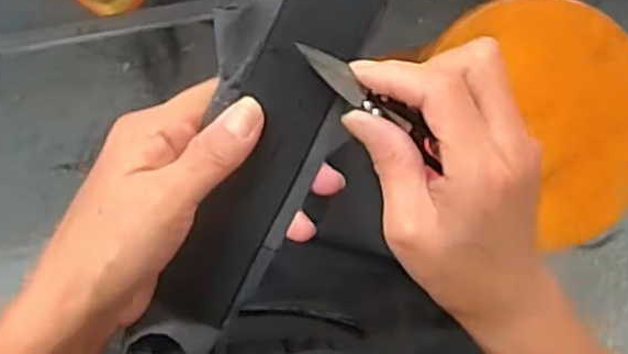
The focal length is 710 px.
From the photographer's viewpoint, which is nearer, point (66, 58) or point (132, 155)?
point (132, 155)

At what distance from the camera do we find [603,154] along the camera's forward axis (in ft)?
2.50

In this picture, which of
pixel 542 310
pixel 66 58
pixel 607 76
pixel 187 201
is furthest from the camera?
pixel 66 58

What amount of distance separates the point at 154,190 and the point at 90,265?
36mm

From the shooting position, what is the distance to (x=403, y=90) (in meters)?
0.27

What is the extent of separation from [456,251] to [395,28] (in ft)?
3.90

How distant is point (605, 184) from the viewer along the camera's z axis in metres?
0.77

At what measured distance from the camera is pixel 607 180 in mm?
766

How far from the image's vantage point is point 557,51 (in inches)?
29.90

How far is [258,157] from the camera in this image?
0.30m

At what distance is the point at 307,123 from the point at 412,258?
71 mm

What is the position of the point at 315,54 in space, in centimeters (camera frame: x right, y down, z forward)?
(0.1, -4.9, 28.2)

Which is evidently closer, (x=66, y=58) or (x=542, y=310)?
(x=542, y=310)

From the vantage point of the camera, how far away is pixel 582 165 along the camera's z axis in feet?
2.53

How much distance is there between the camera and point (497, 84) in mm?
265

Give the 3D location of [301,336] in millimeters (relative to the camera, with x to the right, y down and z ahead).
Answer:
(-8, 105, 478)

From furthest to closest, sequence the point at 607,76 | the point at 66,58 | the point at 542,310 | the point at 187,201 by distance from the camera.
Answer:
the point at 66,58 → the point at 607,76 → the point at 542,310 → the point at 187,201

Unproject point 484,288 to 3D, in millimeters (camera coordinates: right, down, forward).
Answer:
(68, 44, 281)

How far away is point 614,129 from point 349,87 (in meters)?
0.57

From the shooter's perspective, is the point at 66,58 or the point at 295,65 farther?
the point at 66,58

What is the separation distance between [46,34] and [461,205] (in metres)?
1.12

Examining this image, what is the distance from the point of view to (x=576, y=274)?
1.41m

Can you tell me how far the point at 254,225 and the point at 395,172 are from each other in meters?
0.07
